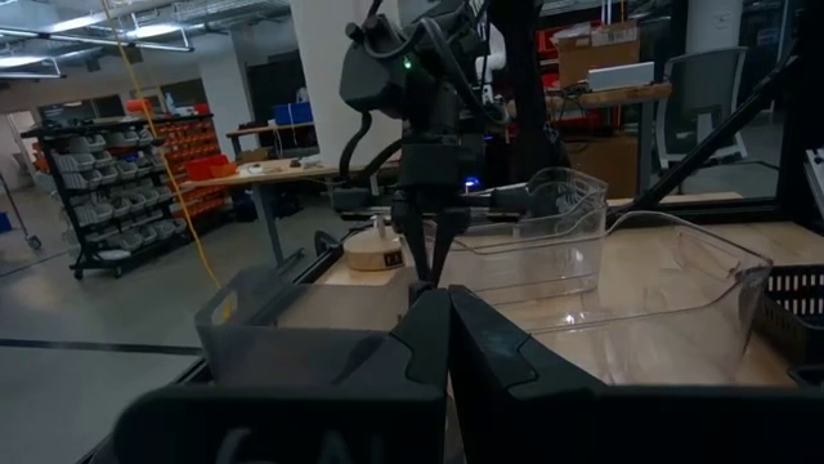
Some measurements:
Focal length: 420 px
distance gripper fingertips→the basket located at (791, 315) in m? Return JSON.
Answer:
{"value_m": 0.376}
